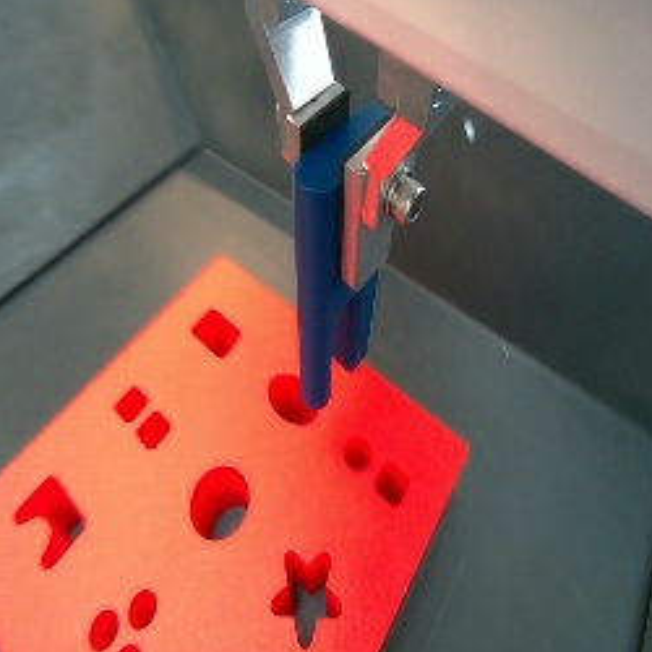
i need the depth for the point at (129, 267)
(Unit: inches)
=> It's roughly 16.3 inches from the lens.
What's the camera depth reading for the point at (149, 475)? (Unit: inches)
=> That's 9.9 inches.
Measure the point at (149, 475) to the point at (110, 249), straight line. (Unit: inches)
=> It comes to 9.9 inches.
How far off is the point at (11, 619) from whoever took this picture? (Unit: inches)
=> The point at (11, 619) sits about 8.3 inches away.
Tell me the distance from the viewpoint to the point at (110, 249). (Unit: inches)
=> Close to 16.9 inches.
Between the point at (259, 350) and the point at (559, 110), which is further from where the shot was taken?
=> The point at (259, 350) is further away.
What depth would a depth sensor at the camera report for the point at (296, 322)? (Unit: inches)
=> Roughly 12.3 inches from the viewpoint.
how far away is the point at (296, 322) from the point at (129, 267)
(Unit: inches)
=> The distance is about 8.3 inches.
